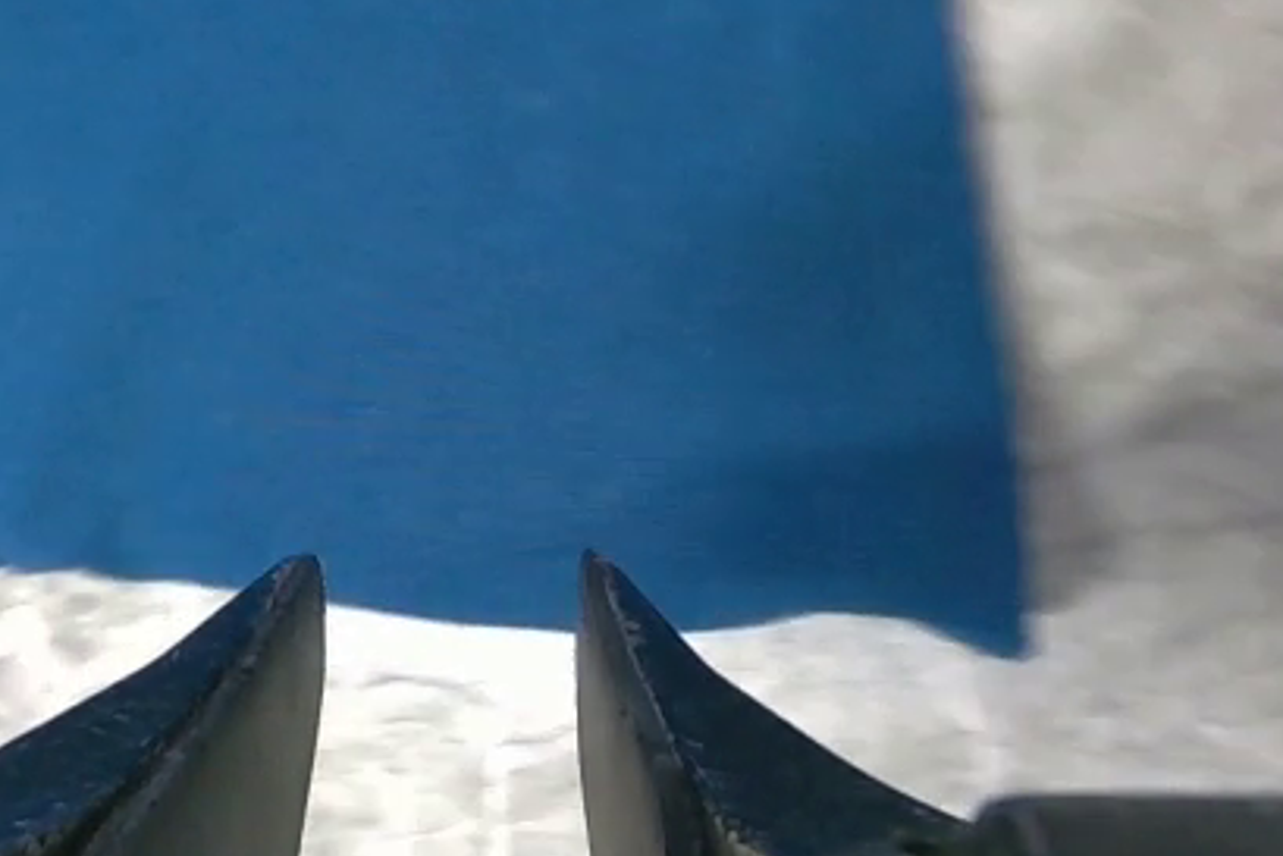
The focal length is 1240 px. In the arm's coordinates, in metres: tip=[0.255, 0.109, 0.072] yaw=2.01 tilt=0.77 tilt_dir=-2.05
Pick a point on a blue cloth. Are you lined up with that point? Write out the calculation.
Blue cloth: at (111, 130)
Spot straight below the gripper: (649, 461)
Offset right in the image ~ -0.111 m
Offset up in the image ~ 0.049 m
Image right, in the arm's axes = (cos(yaw), sin(yaw)) = (cos(2.01), sin(2.01)) = (-0.425, 0.905)
Image up, in the arm's axes = (-sin(yaw), cos(yaw)) = (-0.905, -0.425)
Move = offset right * image right + offset up * image up = -0.111 * (-0.425, 0.905) + 0.049 * (-0.905, -0.425) = (0.003, -0.121) m
New position = tip + move = (0.255, 0.109) + (0.003, -0.121) = (0.258, -0.012) m
Distance to move = sqrt(0.003**2 + (-0.121)**2) = 0.121 m
Lined up (within 0.02 m)? 0.121 >= 0.02, so no
